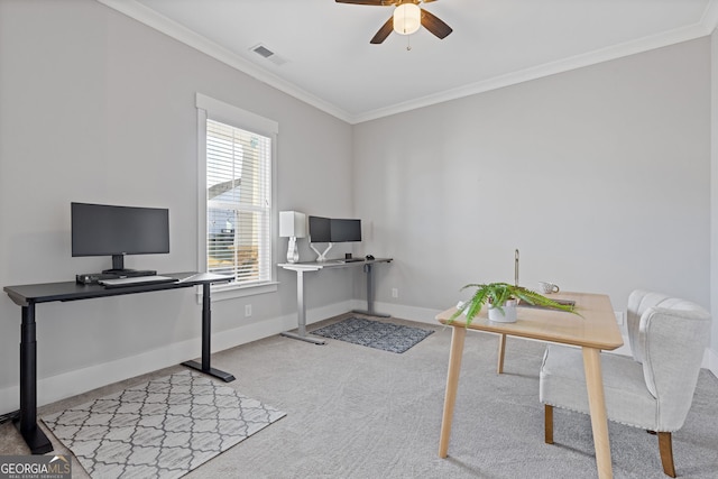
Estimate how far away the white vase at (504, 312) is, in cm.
163.6
